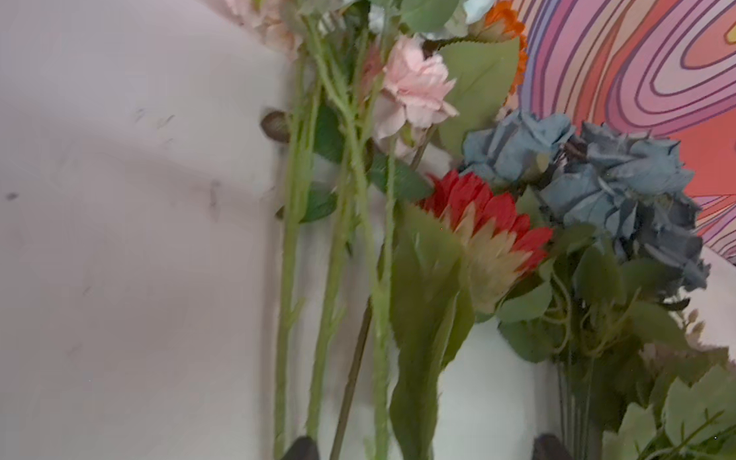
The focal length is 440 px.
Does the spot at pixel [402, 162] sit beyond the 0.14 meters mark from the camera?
Yes
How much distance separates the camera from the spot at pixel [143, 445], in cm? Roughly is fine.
Around 17 centimeters
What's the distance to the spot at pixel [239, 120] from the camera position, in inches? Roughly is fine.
Around 10 inches
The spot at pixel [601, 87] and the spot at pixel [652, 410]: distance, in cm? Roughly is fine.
Around 33 centimeters
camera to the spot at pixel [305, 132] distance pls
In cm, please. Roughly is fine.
Around 25 centimeters
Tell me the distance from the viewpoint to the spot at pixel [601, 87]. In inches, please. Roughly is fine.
Around 18 inches
